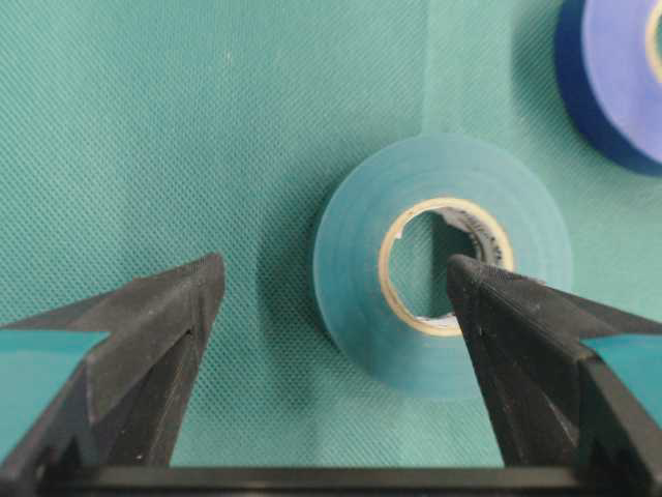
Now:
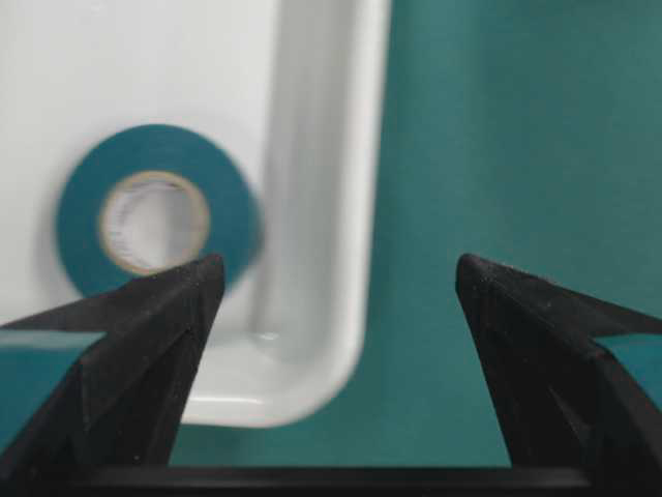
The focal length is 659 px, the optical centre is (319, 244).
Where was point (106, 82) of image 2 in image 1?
out of view
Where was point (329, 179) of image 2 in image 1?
out of view
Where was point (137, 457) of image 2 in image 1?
on the gripper
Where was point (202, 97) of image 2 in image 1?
out of view
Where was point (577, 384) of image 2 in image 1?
on the gripper
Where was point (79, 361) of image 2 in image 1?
on the gripper
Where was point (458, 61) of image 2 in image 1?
out of view
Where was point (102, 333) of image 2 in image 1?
on the gripper
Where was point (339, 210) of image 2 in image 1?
out of view
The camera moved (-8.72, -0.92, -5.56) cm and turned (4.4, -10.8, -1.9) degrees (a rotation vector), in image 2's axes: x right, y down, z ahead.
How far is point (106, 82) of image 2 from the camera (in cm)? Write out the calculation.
Match in image 1: out of view, so can't triangulate
Estimated depth ≈ 24.7 cm
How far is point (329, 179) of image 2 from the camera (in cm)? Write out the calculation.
Match in image 1: out of view, so can't triangulate
Estimated depth ≈ 23.1 cm
